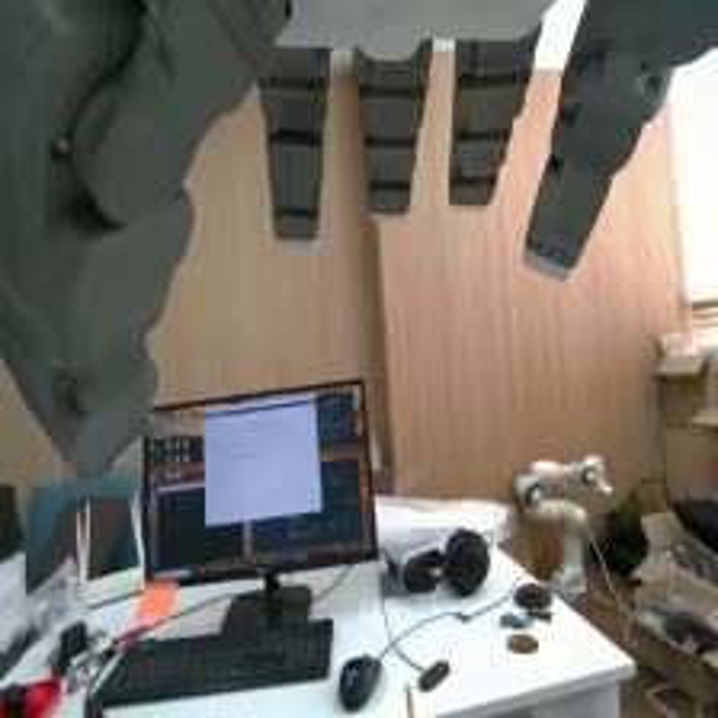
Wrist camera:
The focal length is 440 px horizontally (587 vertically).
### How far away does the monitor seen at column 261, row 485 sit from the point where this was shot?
101.9 centimetres

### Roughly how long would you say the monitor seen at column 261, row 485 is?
52.3 centimetres

